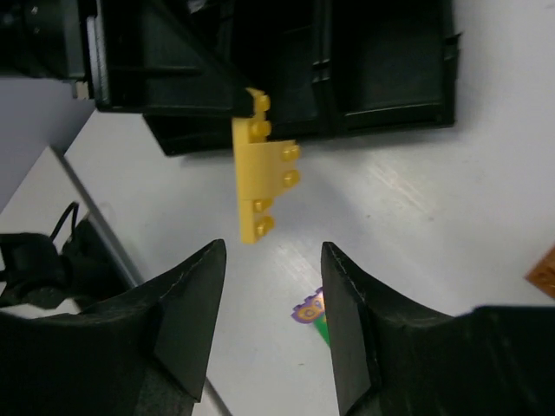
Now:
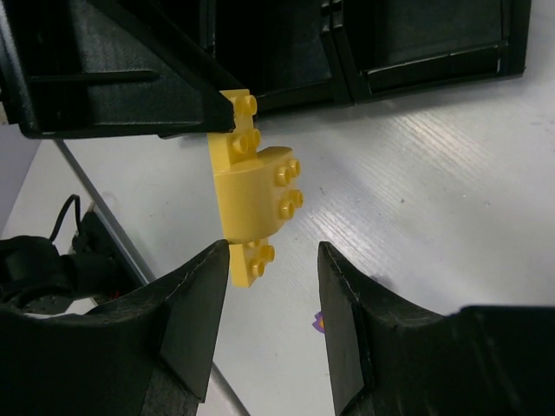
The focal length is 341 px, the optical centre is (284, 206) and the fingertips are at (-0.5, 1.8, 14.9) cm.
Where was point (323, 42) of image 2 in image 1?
[313, 89]
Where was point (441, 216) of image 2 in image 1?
[398, 228]
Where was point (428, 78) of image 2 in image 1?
[388, 122]
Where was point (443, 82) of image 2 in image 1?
[399, 126]
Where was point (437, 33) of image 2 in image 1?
[397, 91]
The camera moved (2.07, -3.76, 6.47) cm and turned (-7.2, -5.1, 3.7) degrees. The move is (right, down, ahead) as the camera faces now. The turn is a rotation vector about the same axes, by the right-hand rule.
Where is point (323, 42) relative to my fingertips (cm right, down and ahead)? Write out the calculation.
Same point in image 1: (313, 89)
Lens distortion: small
Corrected for the turn = (313, 89) rotated by (7.2, 5.1, -3.7) degrees = (337, 34)
Shift in x = 337 − 323 = 14 px
Pixels from centre = 337 − 284 = 53 px
Depth = (focal length × move right − pixels from centre × move ahead) ÷ shift = (341 × 2.07 − 53 × 6.47) ÷ 14 = (705.87 − 342.91) ÷ 14 = 362.96 ÷ 14 = 25.9 cm
Right of the camera = (x − centre x) × depth ÷ focal length = (323 − 284) × 25.9 ÷ 341 = 3.0 cm
Down from the camera = (y − centre y) × depth ÷ focal length = (42 − 206) × 25.9 ÷ 341 = -12.5 cm
From the fingertips = (right, down, depth) − fingertips = (3.0, -12.5, 25.9) − (-0.5, 1.8, 14.9) = (3.5, -14.3, 11.0) cm
Between the fingers? no
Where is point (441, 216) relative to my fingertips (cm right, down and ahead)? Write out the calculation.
Same point in image 1: (398, 228)
Lens distortion: small
Corrected for the turn = (398, 228) rotated by (7.2, 5.1, -3.7) degrees = (433, 176)
Shift in y = 176 − 216 = -40 px
Pixels from centre = 176 − 206 = -30 px
Depth = (focal length × move down − pixels from centre × move ahead) ÷ shift = (341 × (-3.76) − (-30) × 6.47) ÷ (-40) = (-1282.16 − (-194.1)) ÷ (-40) = -1088.06 ÷ (-40) = 27.2 cm
Right of the camera ≈ 12.7 cm
Down from the camera ≈ 0.8 cm
From the fingertips = (right, down, depth) − fingertips = (12.7, 0.8, 27.2) − (-0.5, 1.8, 14.9) = (13.2, -1.0, 12.3) cm
Between the fingers? no
